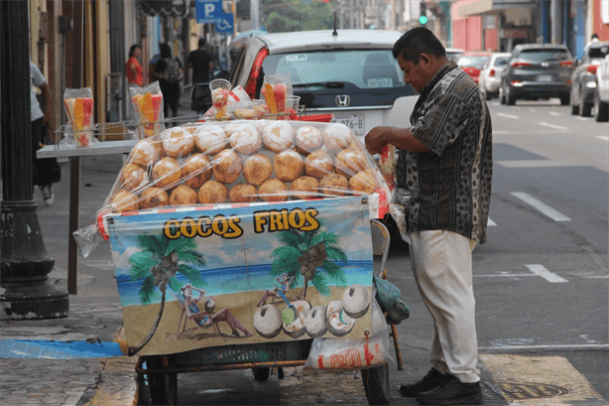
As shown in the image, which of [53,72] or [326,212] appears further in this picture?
[53,72]

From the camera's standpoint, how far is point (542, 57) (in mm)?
44242

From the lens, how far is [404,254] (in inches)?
510

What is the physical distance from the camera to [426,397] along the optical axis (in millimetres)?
6917

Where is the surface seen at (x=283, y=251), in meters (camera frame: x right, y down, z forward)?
(-0.09, 0.20, 6.17)

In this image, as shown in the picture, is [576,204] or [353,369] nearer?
[353,369]

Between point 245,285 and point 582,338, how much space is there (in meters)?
3.19

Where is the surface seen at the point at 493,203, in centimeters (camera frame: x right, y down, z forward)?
(216, 0, 1722)

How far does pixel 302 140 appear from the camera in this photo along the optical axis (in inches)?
256

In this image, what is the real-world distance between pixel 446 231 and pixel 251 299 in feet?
3.39

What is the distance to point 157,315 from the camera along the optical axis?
6.24 meters

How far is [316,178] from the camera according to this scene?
640 cm

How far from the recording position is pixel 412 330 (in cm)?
921

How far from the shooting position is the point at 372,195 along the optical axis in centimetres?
628

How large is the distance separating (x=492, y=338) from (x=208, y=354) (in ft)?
9.43

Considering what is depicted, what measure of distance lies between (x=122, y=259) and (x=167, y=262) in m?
0.18

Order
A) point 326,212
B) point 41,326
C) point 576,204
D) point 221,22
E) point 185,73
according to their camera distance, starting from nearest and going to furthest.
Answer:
point 326,212, point 41,326, point 576,204, point 221,22, point 185,73

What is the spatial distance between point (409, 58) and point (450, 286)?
1.05 metres

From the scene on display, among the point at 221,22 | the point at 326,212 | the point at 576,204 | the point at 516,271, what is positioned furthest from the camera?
the point at 221,22

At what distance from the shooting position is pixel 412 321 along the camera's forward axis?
31.4 ft

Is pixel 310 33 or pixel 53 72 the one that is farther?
pixel 53 72

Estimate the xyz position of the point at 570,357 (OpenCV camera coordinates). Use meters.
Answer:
(1.45, 0.84, 8.18)

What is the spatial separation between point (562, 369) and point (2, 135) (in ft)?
11.9
